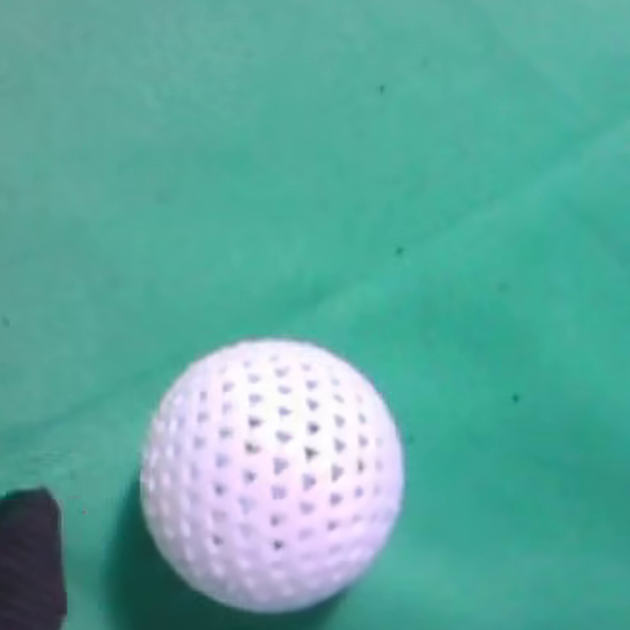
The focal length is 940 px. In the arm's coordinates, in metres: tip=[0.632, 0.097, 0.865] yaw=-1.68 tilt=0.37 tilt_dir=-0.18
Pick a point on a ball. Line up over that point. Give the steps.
Ball: pixel (273, 475)
Where the gripper would land: (380, 490)
Offset right in the picture ≈ -0.015 m
Offset up in the picture ≈ 0.009 m
Picture right, in the arm's axes = (cos(yaw), sin(yaw)) = (cos(-1.68), sin(-1.68)) = (-0.109, -0.994)
Picture up, in the arm's axes = (-sin(yaw), cos(yaw)) = (0.994, -0.109)
Move = offset right × picture right + offset up × picture up = -0.015 × (-0.109, -0.994) + 0.009 × (0.994, -0.109) = (0.011, 0.014) m
New position = tip + move = (0.632, 0.097) + (0.011, 0.014) = (0.643, 0.111) m
Distance to move = √(0.011² + 0.014²) = 0.018 m
Already lined up (within 0.02 m)? 0.018 < 0.02, so yes
